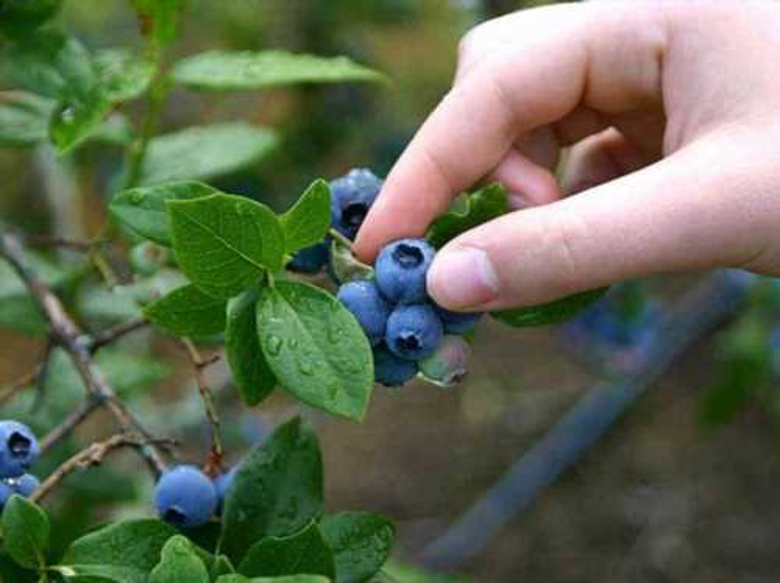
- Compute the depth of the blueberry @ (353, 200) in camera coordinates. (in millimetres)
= 415
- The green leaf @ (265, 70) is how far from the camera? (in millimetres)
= 473
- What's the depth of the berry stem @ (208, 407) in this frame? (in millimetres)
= 398
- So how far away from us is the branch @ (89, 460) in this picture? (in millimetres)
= 383
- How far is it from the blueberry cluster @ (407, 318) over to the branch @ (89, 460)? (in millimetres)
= 71
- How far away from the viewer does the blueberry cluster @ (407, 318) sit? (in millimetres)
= 371
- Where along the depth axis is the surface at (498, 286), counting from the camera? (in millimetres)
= 378
